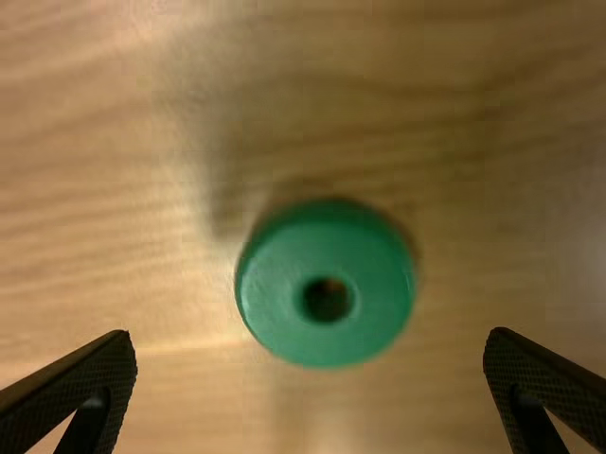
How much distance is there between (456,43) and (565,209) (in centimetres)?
6.4

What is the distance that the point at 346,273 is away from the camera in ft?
0.36

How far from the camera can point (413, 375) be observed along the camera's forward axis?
14.7cm

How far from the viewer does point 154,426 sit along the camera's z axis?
0.17 meters

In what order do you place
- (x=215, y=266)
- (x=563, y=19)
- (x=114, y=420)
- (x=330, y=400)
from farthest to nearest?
1. (x=330, y=400)
2. (x=215, y=266)
3. (x=563, y=19)
4. (x=114, y=420)

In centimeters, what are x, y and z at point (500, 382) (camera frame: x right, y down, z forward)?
(4.0, 3.3, 7.6)

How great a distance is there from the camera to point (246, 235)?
0.415ft

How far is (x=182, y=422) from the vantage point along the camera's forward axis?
16.3cm

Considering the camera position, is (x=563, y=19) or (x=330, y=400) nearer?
(x=563, y=19)

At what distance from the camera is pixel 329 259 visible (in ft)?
0.35

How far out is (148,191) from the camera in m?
0.12

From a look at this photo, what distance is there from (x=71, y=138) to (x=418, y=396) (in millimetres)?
159

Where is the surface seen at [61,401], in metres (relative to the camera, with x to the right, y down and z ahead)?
(-0.040, 0.029, 0.060)

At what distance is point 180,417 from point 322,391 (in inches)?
2.56

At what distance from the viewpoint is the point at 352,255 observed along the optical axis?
10.8cm

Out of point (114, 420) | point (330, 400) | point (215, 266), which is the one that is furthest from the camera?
point (330, 400)

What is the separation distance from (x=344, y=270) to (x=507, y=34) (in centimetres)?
7.9

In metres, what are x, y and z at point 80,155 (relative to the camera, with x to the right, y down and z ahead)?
(-0.073, -0.022, 0.118)

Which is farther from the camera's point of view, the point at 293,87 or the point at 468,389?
the point at 468,389

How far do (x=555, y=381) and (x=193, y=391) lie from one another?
0.14 m

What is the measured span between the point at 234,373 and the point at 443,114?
0.405 feet

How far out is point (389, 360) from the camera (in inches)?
5.69

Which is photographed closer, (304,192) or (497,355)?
(497,355)
